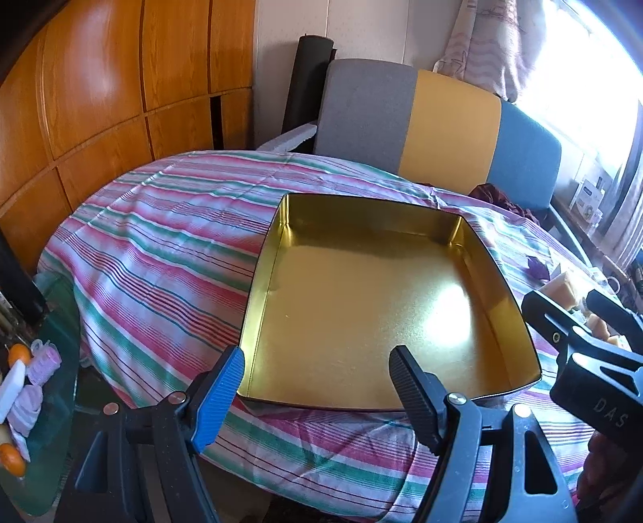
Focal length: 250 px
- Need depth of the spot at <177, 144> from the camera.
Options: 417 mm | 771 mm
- 771 mm
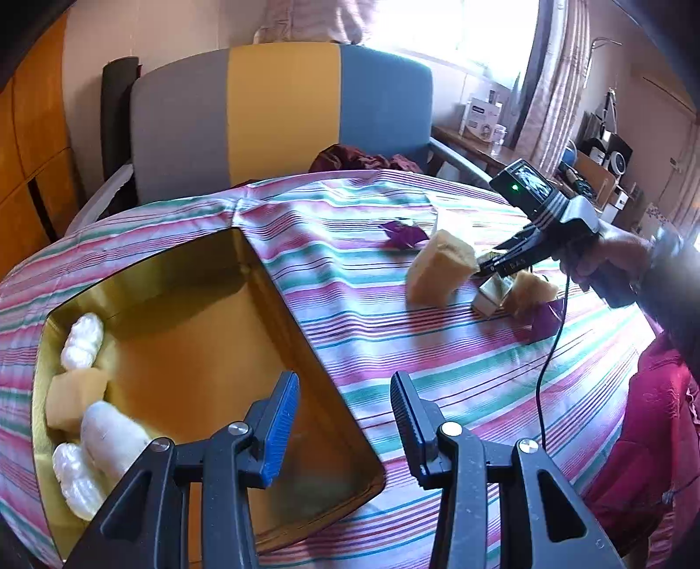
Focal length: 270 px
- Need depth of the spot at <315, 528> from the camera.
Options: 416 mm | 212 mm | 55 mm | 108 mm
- 108 mm
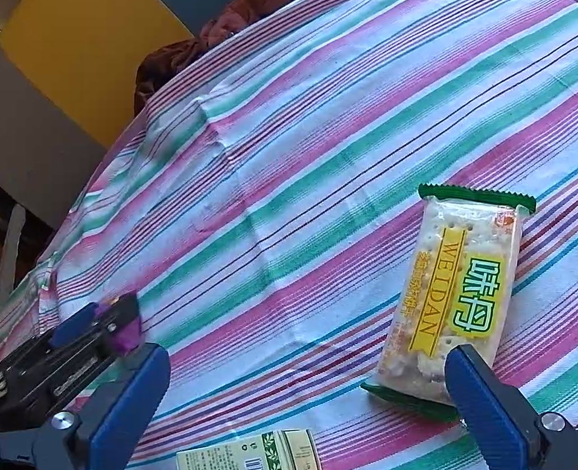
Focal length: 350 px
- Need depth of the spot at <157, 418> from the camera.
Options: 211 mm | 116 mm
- 211 mm
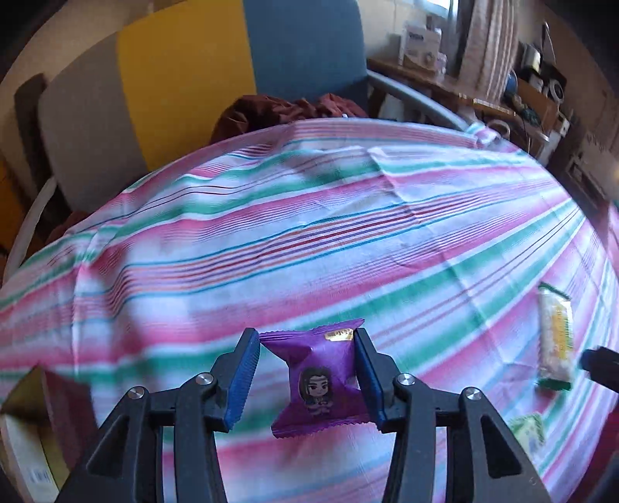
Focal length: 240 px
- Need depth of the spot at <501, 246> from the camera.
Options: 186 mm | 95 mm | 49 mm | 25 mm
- 186 mm
